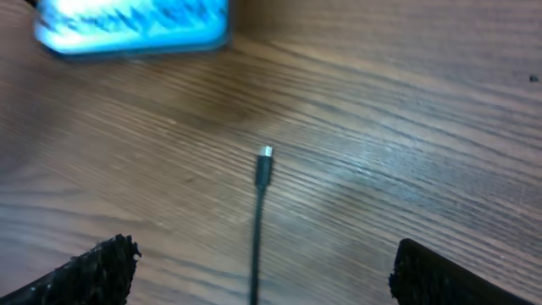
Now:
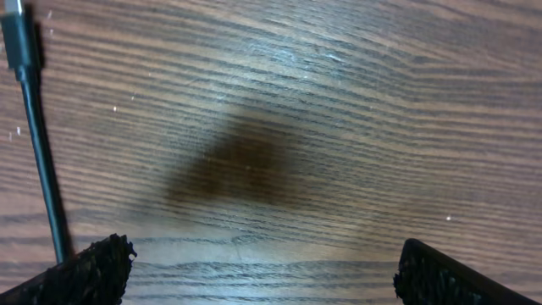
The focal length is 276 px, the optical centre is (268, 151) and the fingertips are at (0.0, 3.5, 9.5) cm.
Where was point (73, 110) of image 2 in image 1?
[279, 213]
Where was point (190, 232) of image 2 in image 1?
out of view
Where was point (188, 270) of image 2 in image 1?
out of view
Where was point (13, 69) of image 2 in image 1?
[255, 184]
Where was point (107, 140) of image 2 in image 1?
[293, 237]
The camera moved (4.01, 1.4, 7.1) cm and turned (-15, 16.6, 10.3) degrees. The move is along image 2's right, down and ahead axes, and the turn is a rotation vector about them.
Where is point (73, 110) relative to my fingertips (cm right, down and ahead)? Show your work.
Match in image 1: (279, 213)
Lens distortion: small
Corrected for the turn = (279, 213) rotated by (15, -16.6, -10.3) degrees = (203, 145)
Shift in x = 203 − 73 = 130 px
Pixels from centre = 203 − 268 = -65 px
Depth = (focal length × move right − pixels from centre × move ahead) / shift = (276 × 4.01 − (-65) × 7.1) / 130 = (1106.76 − (-461.5)) / 130 = 1568.26 / 130 = 12.1 cm
Right of the camera ≈ -8.7 cm
Down from the camera ≈ -1.8 cm
Offset = (right, down, depth) − fingertips = (-8.7, -1.8, 12.1) − (0.0, 3.5, 9.5) = (-8.7, -5.3, 2.6) cm
If I closed now, would that point be between the fingertips? no
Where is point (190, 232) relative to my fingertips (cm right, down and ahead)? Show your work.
Match in image 1: out of view, so can't triangulate
Depth ≈ 12.6 cm
Right of the camera = (x − centre x) × depth / focal length = (190 − 268) × 12.6 / 276 = -3.6 cm
Down from the camera = (y − centre y) × depth / focal length = (232 − 151) × 12.6 / 276 = 3.7 cm
Offset = (right, down, depth) − fingertips = (-3.6, 3.7, 12.6) − (0.0, 3.5, 9.5) = (-3.6, 0.2, 3.1) cm
If I closed now, would that point be between the fingertips? no
